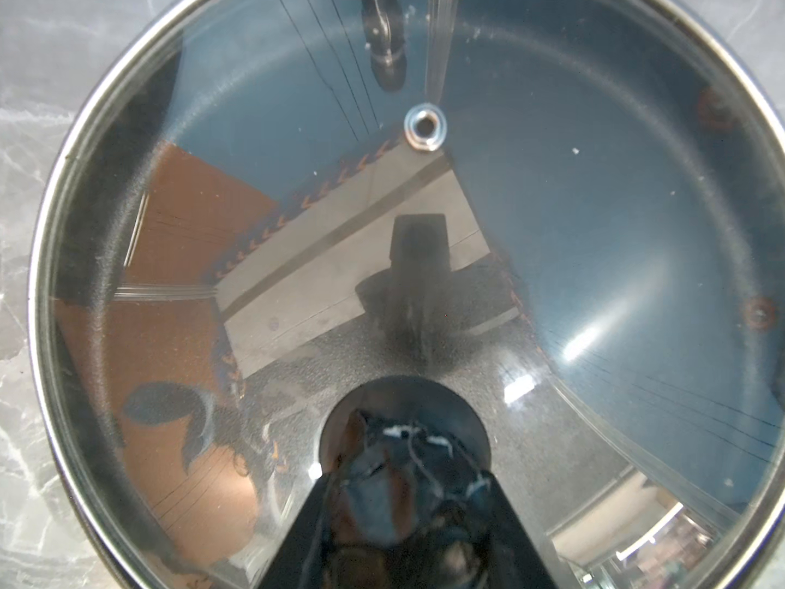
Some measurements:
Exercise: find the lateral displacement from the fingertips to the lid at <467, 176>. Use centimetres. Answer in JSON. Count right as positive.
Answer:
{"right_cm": 2}
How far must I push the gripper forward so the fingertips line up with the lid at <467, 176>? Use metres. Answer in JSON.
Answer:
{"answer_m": 0.06}
